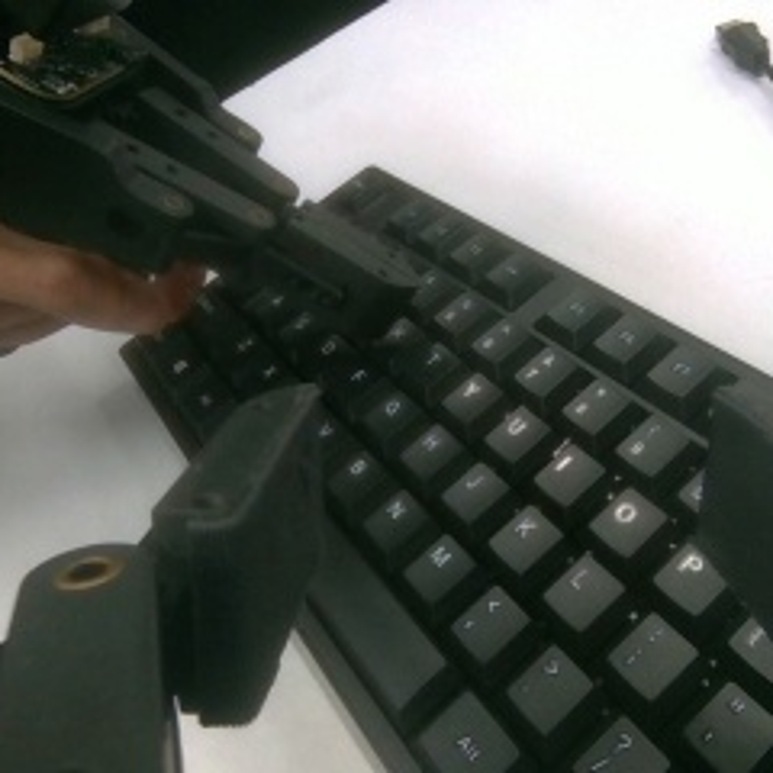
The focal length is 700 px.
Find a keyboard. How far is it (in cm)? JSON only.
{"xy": [533, 636], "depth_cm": 15.1}
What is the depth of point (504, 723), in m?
0.143
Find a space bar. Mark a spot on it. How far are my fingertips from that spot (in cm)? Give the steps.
Where the fingertips would meet: pixel (505, 427), depth ≈ 11.2 cm
Space bar: pixel (391, 652), depth ≈ 15.8 cm
Forward = object depth - fingertip depth = 15.8 - 11.2 = 4.6 cm
Right of the fingertips ≈ -2.2 cm
Down from the fingertips ≈ 5.3 cm
Distance = √(forward² + right² + down²) = √(4.6² + (-2.2)² + 5.3²) = 7.4 cm
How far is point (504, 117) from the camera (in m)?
0.331
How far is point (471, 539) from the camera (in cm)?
17.1
